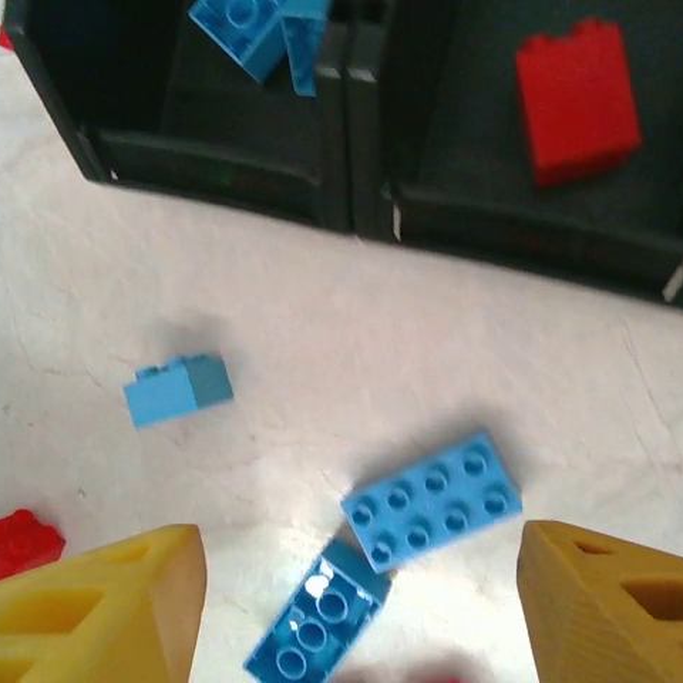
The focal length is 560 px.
Q1. To look directly at the single red lego located at (576, 98), should a person facing the camera head-on turn right or left?
A1. left

Q2. After a vertical cut through the gripper's center, which piece, left or right, should I keep to hold on to the single red lego located at (576, 98)?
A2. right

